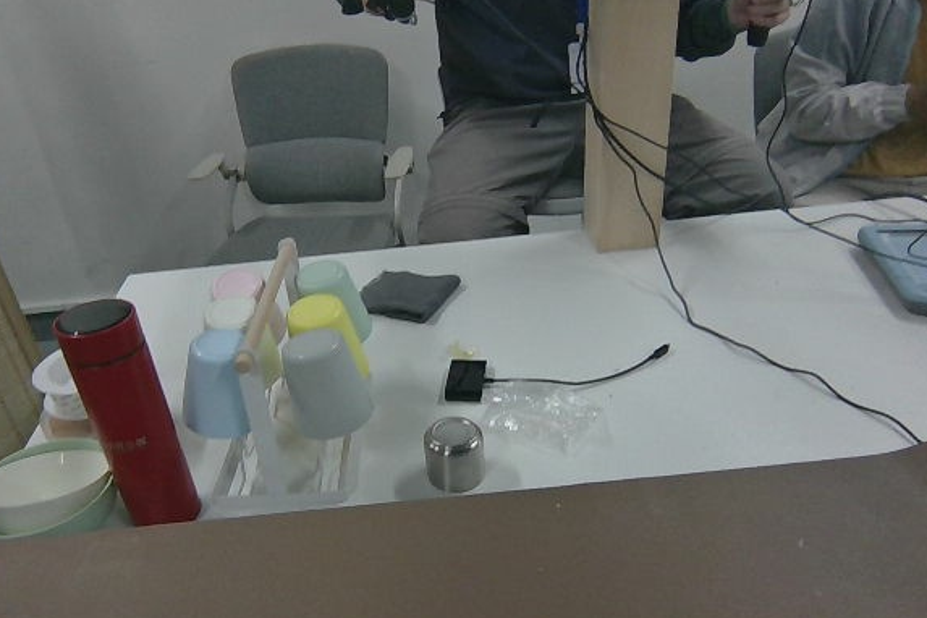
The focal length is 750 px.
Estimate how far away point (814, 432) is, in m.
0.714
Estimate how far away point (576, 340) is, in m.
0.876
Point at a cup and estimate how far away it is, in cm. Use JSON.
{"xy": [329, 389], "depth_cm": 62.4}
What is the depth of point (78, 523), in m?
0.634
